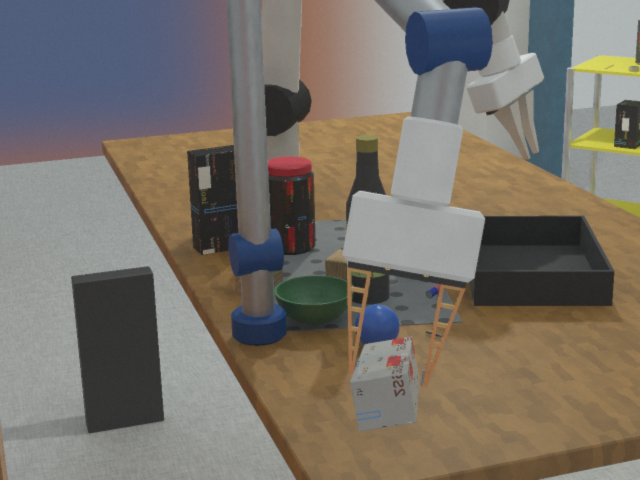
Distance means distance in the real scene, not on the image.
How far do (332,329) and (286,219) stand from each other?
0.987 ft

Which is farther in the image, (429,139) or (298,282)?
(298,282)

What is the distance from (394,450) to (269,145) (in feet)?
3.037

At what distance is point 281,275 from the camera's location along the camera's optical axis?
1.653 m

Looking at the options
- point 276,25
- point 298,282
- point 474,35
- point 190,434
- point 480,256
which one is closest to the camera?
point 474,35

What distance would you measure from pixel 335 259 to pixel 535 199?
527 millimetres

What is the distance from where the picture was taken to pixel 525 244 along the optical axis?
1.774m

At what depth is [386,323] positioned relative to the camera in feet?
4.568

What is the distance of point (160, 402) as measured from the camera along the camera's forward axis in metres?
3.173

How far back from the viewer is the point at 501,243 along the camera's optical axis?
1.776 m

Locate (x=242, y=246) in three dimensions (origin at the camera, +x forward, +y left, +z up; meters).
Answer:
(1.399, 0.097, -0.008)

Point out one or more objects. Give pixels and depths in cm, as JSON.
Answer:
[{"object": "bowl", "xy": [313, 294], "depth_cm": 155.4}, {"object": "box", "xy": [386, 385], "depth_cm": 89.8}]

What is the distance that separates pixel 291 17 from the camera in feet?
6.318

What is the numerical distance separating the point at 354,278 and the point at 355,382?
65.9 centimetres

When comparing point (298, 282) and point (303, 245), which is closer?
point (298, 282)

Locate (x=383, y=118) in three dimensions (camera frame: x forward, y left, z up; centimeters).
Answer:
(266.6, -15.1, 28.9)

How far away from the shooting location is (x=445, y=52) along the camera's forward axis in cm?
94.8

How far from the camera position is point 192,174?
68.69 inches
